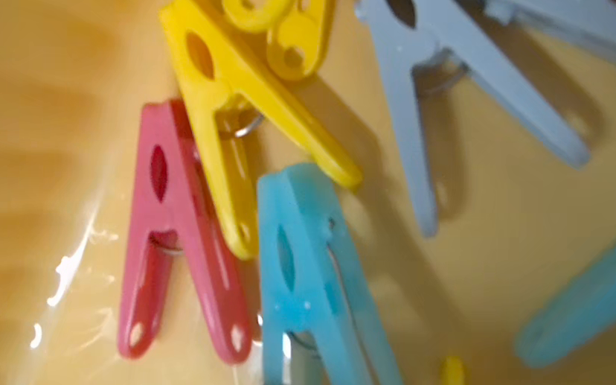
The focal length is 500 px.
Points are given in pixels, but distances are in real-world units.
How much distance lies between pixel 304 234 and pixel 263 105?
0.03 meters

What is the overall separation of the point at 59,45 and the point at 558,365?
119 mm

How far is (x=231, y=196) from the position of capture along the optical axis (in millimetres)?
108

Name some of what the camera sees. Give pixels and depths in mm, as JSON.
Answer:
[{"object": "teal clothespin", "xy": [310, 286], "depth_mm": 93}]

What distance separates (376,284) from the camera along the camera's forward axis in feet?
0.36

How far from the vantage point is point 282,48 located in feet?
0.35

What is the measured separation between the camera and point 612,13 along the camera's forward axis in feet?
0.28

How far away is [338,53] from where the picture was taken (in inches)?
4.25

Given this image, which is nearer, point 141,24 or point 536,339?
point 536,339

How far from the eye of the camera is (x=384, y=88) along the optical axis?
106mm

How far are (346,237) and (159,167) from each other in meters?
0.05

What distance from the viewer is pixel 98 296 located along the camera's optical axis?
131 mm

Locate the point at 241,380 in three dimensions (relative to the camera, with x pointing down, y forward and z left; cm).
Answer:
(4.0, 12.1, 1.6)

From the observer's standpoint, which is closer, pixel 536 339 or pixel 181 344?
pixel 536 339

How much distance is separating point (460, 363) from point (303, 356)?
1.21 inches

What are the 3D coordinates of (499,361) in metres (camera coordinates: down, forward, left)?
(0.030, 0.104, -0.037)

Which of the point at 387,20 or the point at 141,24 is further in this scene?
the point at 141,24

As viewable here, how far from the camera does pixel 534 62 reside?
98 mm
